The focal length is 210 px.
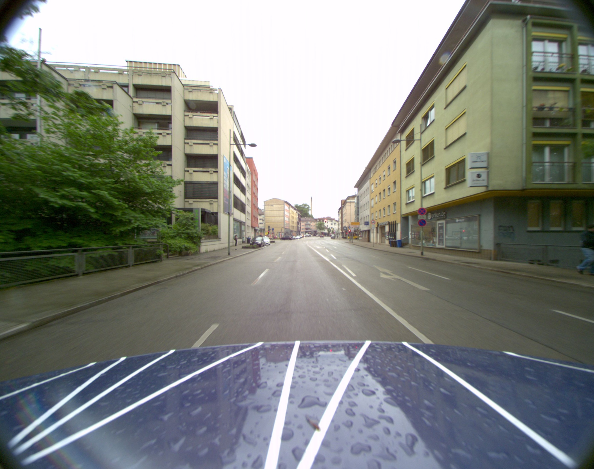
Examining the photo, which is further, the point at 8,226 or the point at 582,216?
the point at 582,216

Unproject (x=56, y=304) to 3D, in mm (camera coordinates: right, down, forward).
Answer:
(-5795, 1607, 4997)

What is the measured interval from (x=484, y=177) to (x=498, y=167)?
802 mm

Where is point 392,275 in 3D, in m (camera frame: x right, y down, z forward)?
(3.97, 1.61, 8.75)

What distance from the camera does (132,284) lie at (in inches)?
275

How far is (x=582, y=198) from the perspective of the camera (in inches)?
466

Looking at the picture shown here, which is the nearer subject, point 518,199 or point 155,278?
point 155,278

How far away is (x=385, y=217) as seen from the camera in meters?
32.7

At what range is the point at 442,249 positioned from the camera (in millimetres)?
17057

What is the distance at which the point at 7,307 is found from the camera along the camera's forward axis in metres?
4.68

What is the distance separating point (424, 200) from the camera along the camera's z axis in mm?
17870

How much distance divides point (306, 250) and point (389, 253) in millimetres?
8605

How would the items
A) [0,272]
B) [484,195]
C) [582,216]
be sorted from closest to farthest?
[0,272], [484,195], [582,216]

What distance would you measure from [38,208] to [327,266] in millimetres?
13279

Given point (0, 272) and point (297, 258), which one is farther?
point (297, 258)

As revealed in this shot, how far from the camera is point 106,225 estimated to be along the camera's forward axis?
35.2ft

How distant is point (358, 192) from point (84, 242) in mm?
56602

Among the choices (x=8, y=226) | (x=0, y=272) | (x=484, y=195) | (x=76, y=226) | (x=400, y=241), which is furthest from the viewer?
(x=400, y=241)

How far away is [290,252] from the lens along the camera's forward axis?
824 inches

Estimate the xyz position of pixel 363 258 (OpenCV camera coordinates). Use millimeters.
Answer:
(4621, 1544, 14700)

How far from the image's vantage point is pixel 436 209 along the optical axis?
1713 cm

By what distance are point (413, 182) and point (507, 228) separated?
9564mm

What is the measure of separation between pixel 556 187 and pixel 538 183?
71 centimetres
